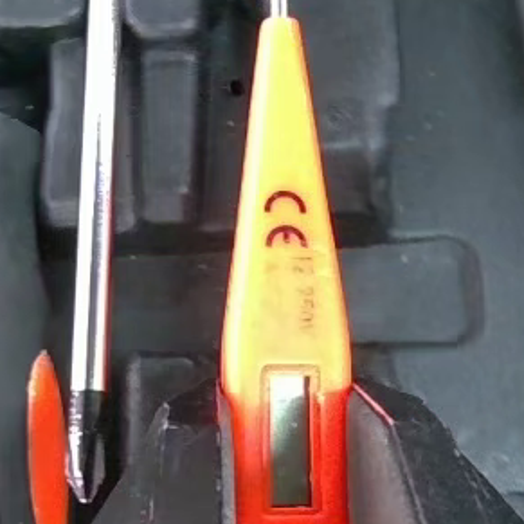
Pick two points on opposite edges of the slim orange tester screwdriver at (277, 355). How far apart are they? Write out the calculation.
True size ≈ 1.6 cm
Endpoints: (221, 357), (349, 354)
Size in pixels = sqrt((349 - 221)^2 + (357 - 354)^2) = 128 px
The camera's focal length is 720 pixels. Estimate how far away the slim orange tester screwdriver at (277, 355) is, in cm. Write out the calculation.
Distance = focal length * true size / size in pixels = 720 * 1.6 / 128 = 9.0 cm
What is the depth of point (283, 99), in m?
0.10
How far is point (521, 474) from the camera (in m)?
0.12
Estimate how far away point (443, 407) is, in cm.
12.1
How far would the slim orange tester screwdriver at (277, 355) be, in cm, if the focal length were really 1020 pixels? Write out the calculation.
Distance = focal length * true size / size in pixels = 1020 * 1.6 / 128 = 12.8 cm
